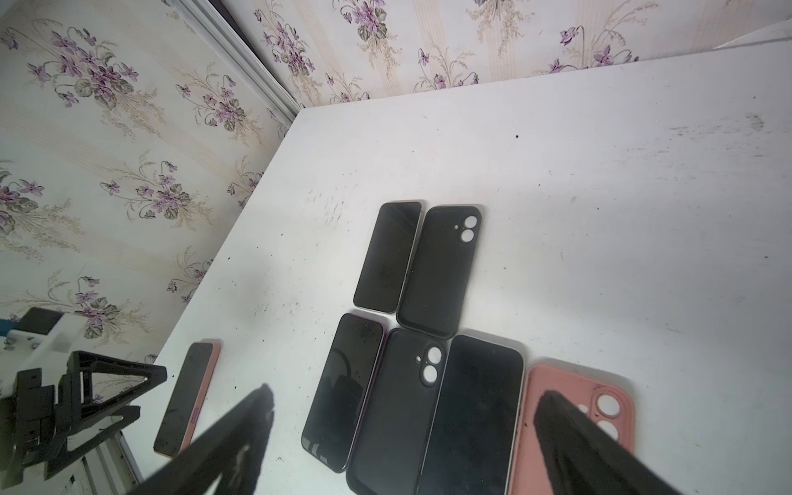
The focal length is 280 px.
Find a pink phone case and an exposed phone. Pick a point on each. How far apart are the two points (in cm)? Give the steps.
Pink phone case: pixel (581, 389), depth ≈ 22.8 cm
Exposed phone: pixel (380, 282), depth ≈ 36.1 cm
Difference across the image ≈ 18.7 cm
Depth difference = 36.1 - 22.8 = 13.3 cm
Total distance = √(difference across the image² + depth difference²) = √(18.7² + 13.3²) = 22.9 cm
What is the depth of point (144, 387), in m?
0.294
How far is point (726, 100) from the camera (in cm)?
27.3
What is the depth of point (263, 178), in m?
0.634
